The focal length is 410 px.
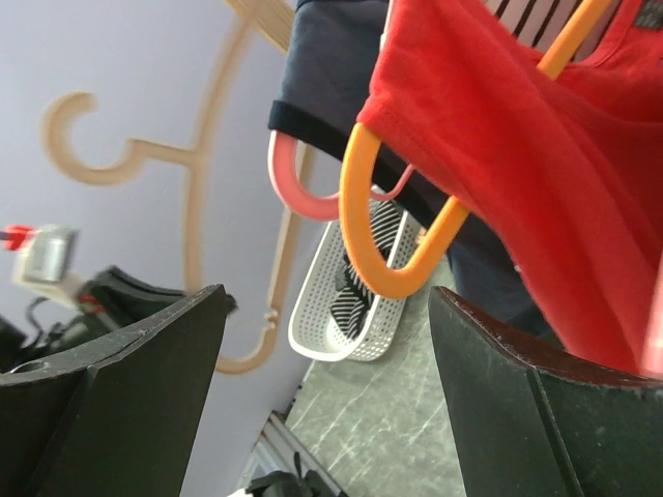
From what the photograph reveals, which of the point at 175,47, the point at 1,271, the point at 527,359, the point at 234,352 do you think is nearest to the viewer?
the point at 527,359

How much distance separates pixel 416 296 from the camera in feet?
2.33

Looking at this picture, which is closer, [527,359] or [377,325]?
[527,359]

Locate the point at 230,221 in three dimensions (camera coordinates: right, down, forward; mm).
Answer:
(-211, -49, 785)

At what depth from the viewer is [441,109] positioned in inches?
6.58

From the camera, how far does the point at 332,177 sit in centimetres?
89.3

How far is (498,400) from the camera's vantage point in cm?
8.4

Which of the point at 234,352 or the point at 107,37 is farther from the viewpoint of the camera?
the point at 234,352

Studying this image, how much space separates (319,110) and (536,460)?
0.21 meters

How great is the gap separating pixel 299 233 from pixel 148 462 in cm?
78.0

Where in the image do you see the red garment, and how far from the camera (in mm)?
(497, 155), 178 mm

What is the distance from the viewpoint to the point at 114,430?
0.08 meters

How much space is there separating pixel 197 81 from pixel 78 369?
0.76 metres

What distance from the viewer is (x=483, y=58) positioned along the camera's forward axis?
16.6 centimetres

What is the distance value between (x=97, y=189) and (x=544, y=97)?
69.2cm

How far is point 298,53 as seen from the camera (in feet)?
0.75

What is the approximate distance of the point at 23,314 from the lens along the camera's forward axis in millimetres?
643

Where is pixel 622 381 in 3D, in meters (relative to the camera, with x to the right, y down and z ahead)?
(0.044, 0.021, 0.062)
